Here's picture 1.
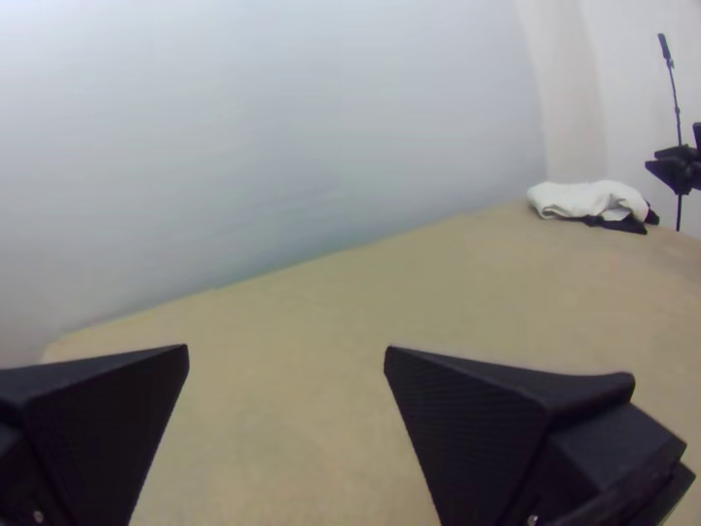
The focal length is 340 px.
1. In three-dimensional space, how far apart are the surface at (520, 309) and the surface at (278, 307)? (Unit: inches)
11.4 in.
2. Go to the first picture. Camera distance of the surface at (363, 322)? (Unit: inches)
14.0 in.
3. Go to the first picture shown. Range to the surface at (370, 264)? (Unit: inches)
19.9 in.
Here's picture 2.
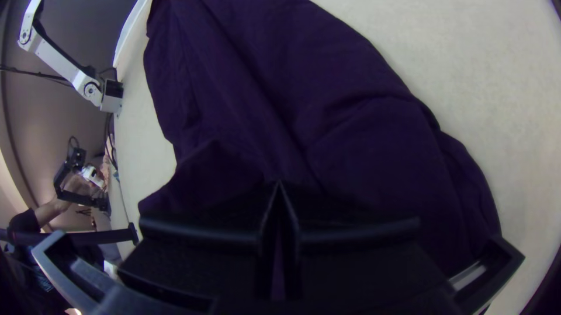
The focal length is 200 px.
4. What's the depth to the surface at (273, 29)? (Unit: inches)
5.1 in.
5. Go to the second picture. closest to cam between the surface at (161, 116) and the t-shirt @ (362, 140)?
The t-shirt @ (362, 140).
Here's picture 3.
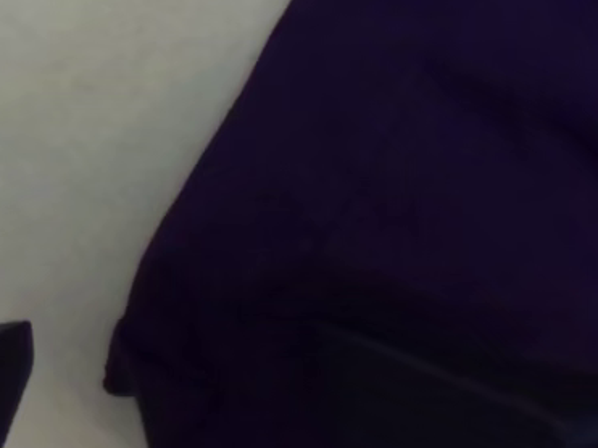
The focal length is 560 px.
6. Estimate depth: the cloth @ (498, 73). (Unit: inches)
5.2 in.
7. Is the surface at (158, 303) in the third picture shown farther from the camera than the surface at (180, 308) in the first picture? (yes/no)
No.
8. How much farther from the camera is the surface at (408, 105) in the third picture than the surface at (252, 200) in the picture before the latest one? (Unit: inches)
2.8 in.
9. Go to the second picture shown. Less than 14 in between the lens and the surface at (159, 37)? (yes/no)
Yes.
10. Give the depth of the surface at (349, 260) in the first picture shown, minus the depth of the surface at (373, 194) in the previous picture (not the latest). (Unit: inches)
17.6 in.
